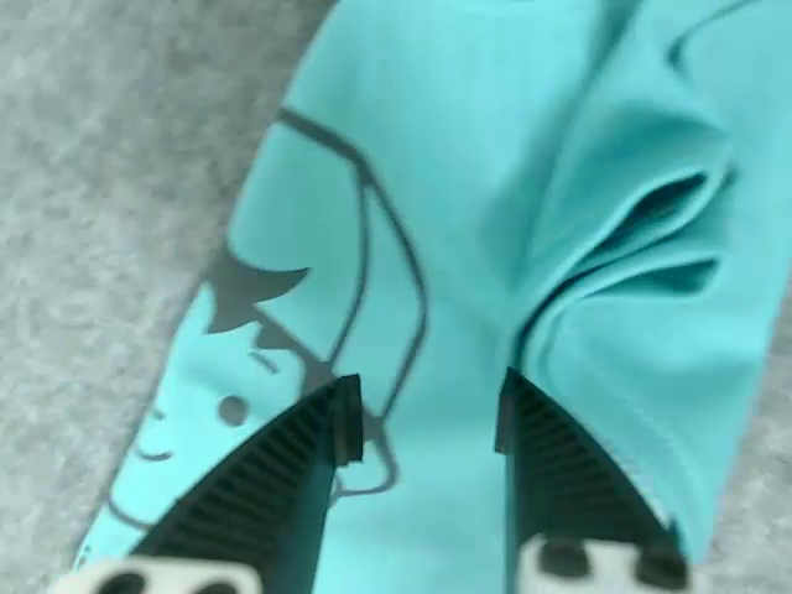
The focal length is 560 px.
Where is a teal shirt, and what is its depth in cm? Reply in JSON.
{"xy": [540, 186], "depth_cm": 14.8}
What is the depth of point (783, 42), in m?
0.132
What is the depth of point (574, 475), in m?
0.096
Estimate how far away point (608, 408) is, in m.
0.142
